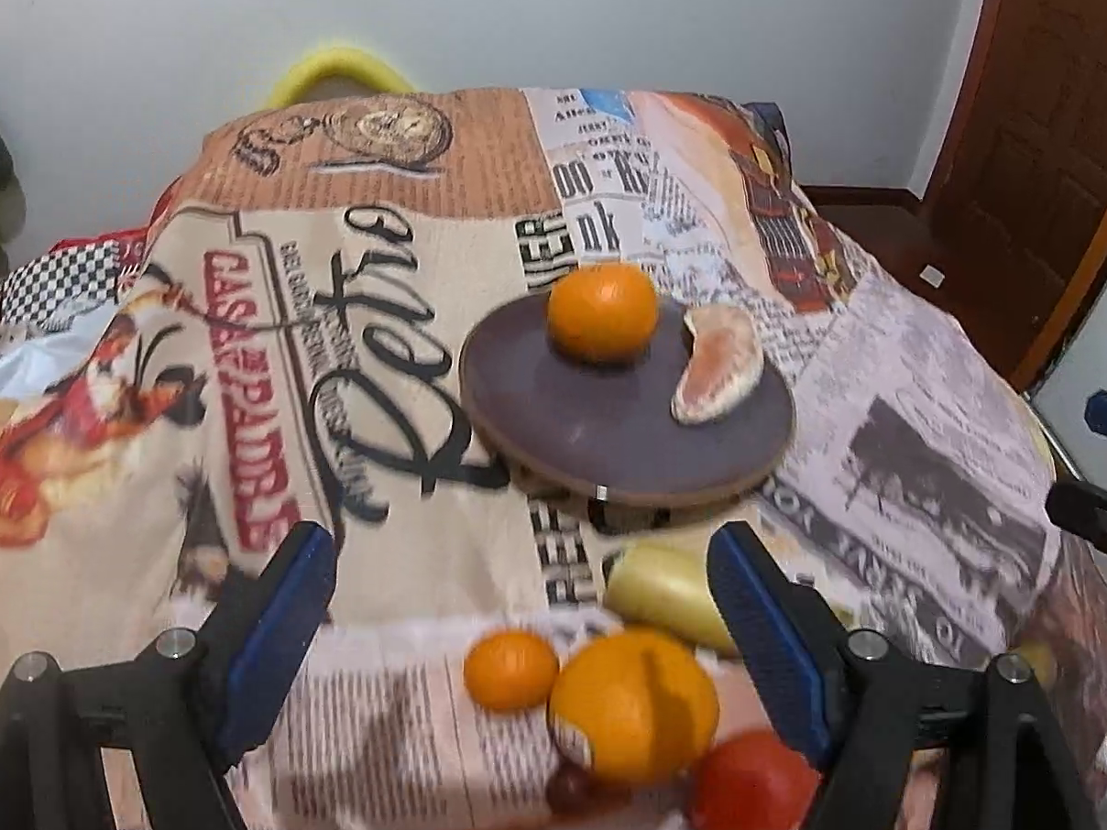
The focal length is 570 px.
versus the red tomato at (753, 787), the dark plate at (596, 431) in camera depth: farther
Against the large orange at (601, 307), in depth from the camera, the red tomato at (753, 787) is closer.
